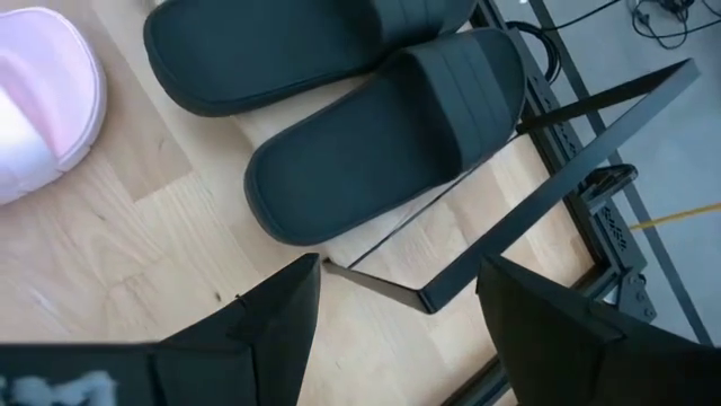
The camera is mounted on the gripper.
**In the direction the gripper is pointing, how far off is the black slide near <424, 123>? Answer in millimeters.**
157 millimeters

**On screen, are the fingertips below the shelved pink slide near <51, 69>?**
Yes

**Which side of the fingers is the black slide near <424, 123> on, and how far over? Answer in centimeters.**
Right 3.2 centimeters

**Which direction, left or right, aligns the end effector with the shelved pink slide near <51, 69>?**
Left

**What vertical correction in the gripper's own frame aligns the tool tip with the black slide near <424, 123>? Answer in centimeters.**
Up 2.0 centimeters

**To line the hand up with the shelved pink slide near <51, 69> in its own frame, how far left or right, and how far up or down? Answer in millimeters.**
Left 214 millimeters and up 56 millimeters

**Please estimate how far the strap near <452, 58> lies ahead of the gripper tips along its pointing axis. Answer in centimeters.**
16.4 centimeters

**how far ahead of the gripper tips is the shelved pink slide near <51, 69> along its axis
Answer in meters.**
0.158 meters

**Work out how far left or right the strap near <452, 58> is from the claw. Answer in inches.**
Right 1.9 inches

